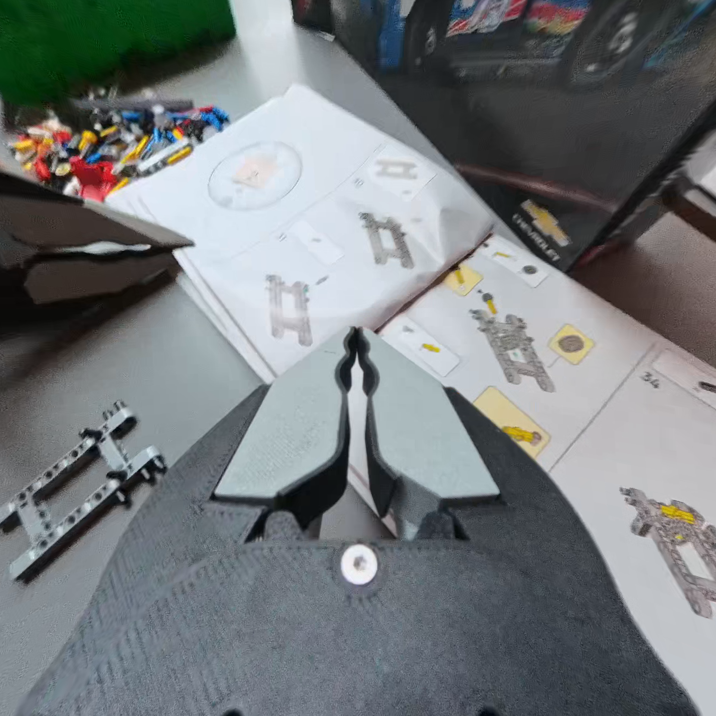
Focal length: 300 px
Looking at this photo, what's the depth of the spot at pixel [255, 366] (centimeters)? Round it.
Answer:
19 centimeters.
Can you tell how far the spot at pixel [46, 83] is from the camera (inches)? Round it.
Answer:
13 inches.
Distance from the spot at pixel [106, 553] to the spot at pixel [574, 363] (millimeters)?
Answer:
285 millimeters.
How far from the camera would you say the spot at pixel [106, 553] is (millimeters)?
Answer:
162 millimeters.
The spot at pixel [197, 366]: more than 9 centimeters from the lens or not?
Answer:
Yep.
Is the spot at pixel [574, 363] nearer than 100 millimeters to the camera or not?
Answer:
Nope.
